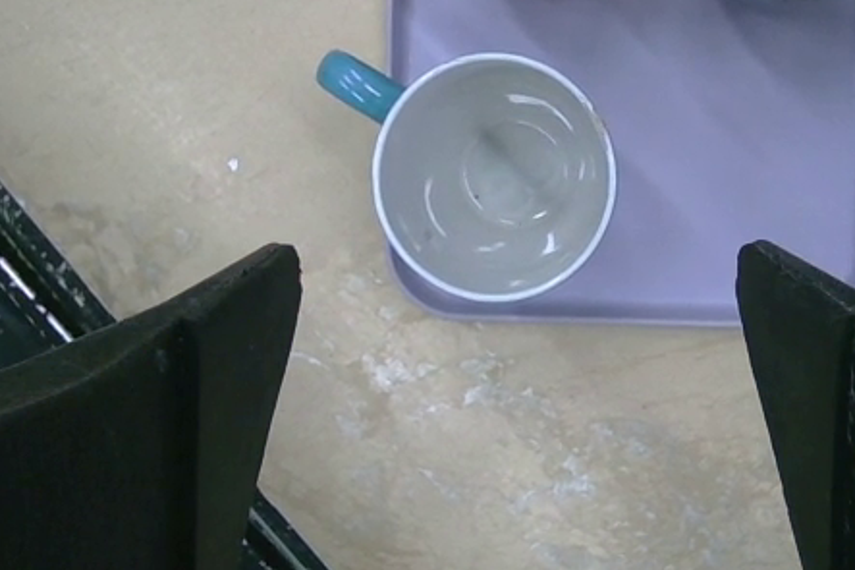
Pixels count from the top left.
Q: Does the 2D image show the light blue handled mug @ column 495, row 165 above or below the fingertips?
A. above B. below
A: A
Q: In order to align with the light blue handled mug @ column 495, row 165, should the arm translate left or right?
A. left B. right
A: A
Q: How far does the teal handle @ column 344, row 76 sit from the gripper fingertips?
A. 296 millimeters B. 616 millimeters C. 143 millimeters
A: C
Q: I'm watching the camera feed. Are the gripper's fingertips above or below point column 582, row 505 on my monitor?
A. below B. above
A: B
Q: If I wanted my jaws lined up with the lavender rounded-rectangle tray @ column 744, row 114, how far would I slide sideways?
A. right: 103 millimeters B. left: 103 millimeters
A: A
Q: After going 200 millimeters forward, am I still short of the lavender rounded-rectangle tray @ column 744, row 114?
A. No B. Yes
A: A
